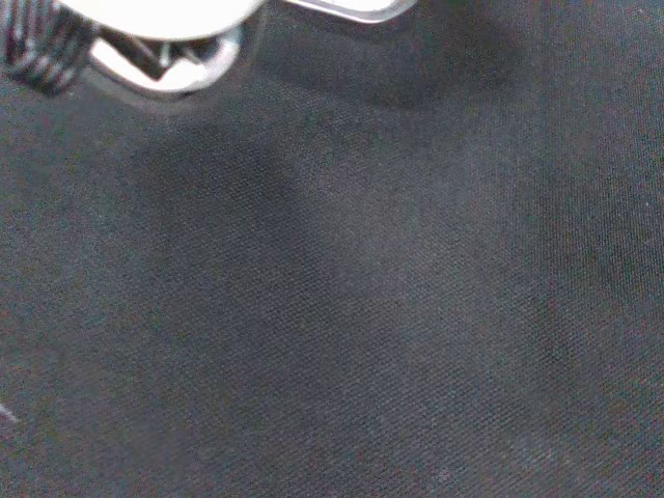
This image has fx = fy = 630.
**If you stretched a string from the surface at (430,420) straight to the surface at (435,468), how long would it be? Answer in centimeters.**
0.9 cm

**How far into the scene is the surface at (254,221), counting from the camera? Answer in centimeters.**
13.1 cm

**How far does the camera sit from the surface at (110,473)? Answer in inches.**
4.3 in

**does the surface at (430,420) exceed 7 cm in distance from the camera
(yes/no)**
yes

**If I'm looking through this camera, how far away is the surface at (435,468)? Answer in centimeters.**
11.8 cm

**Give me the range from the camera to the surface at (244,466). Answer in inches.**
4.4 in

